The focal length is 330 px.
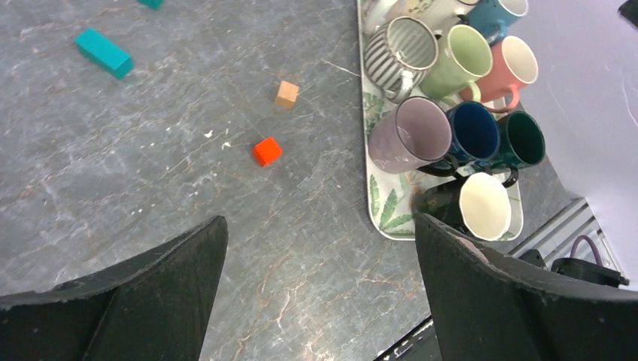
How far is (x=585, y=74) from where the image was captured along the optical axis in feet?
1.913

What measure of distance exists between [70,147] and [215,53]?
0.204m

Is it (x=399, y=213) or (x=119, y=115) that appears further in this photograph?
(x=399, y=213)

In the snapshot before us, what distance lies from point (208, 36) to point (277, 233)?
10.94 inches

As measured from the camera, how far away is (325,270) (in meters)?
0.420

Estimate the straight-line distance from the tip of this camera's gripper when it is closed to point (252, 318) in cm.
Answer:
27.7

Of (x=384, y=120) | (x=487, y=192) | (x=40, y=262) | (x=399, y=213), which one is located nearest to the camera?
(x=40, y=262)

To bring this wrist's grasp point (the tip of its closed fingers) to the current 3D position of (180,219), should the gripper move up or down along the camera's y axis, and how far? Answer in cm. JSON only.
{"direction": "down", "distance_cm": 2.5}

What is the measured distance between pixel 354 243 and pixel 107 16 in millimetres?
419

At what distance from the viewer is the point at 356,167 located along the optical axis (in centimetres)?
47.4

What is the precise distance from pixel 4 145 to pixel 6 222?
7.8cm

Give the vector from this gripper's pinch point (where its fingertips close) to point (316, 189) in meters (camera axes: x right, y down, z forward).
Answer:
(-0.009, -0.007, 0.292)

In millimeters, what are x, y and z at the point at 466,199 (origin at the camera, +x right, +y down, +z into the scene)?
(171, 22, 392)

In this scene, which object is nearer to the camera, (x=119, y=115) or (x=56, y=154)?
(x=56, y=154)

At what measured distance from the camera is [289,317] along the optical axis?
390 mm

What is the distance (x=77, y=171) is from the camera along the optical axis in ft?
1.120

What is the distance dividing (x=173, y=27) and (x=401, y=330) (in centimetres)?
50.3

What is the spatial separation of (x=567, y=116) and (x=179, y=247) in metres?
0.758

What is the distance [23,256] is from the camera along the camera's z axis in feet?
1.014

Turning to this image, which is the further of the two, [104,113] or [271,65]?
[271,65]

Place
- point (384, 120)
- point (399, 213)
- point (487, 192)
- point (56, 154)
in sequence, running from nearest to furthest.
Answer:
point (56, 154)
point (487, 192)
point (384, 120)
point (399, 213)

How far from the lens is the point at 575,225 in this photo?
0.635 meters

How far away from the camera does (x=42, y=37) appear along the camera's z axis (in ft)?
1.171

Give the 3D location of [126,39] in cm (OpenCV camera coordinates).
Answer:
(-24.0, -17.3, 39.1)

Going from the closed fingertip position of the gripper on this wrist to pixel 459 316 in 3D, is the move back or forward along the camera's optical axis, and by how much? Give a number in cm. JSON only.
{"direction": "back", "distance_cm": 4.8}

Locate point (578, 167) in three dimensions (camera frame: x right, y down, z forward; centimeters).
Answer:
(51.4, -2.9, 64.9)

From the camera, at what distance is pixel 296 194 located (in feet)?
1.409
